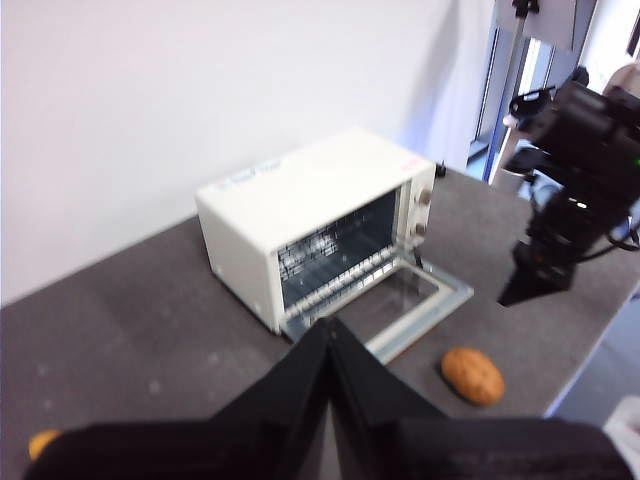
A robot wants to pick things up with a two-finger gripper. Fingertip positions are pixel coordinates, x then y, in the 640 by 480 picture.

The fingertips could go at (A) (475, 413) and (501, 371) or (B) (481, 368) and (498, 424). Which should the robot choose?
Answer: A

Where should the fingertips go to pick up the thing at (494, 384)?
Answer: [[473, 413], [499, 368]]

